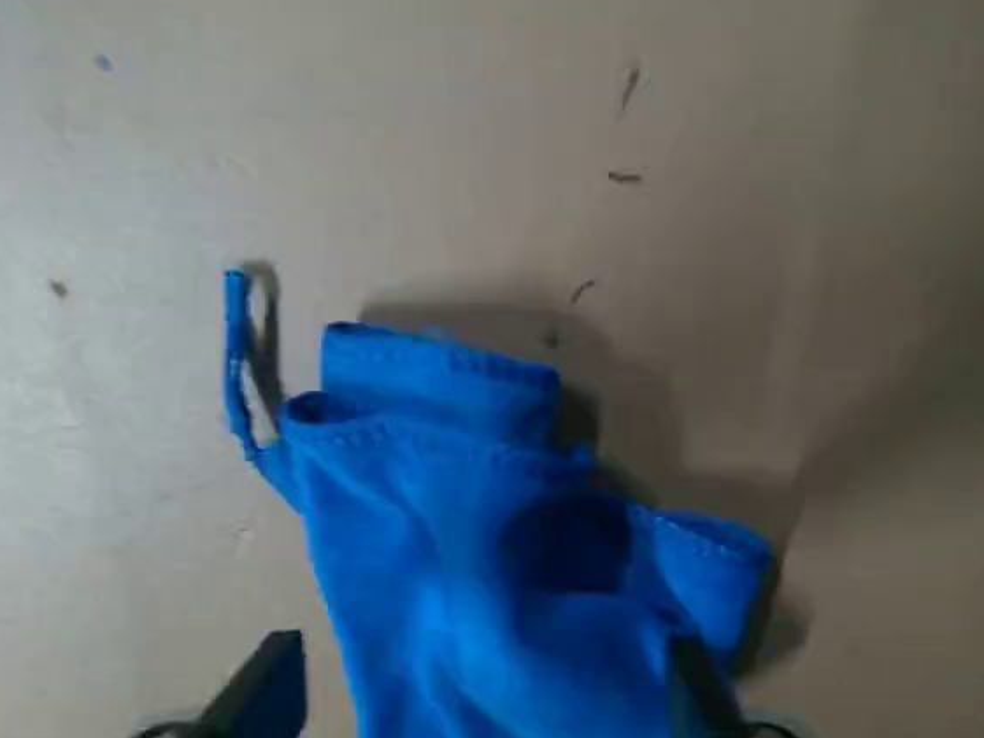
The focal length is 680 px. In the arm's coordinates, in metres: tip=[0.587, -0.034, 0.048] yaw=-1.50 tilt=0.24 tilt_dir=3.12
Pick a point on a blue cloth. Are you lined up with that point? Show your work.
Blue cloth: pixel (507, 598)
Going straight down, the gripper lands at: (491, 626)
Error right in the picture: about 0.004 m
Error up in the picture: about 0.008 m
Picture right, in the arm's axes = (cos(yaw), sin(yaw)) = (cos(-1.50), sin(-1.50)) = (0.071, -0.997)
Picture up, in the arm's axes = (-sin(yaw), cos(yaw)) = (0.997, 0.071)
Move = error right * picture right + error up * picture up = 0.004 * (0.071, -0.997) + 0.008 * (0.997, 0.071) = (0.008, -0.003) m
Target = tip + move = (0.587, -0.034) + (0.008, -0.003) = (0.595, -0.037) m
Length of the move = sqrt(0.008^2 + (-0.003)^2) = 0.009 m
Lined up (within 0.02 m)? 0.009 < 0.02, so yes
